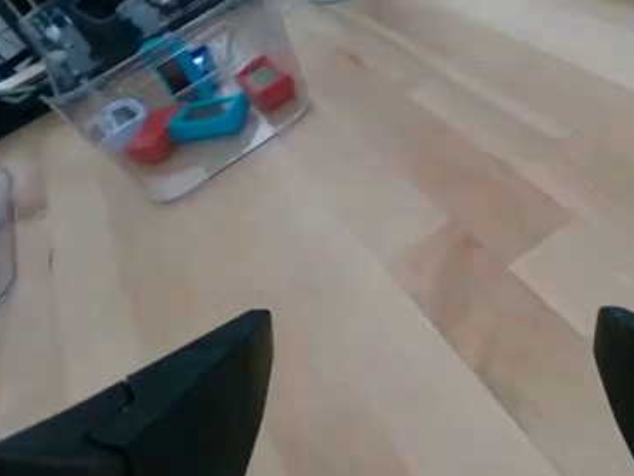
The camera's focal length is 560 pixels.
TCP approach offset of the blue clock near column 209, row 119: 35.0 centimeters
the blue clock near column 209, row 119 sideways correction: 15.3 centimeters left
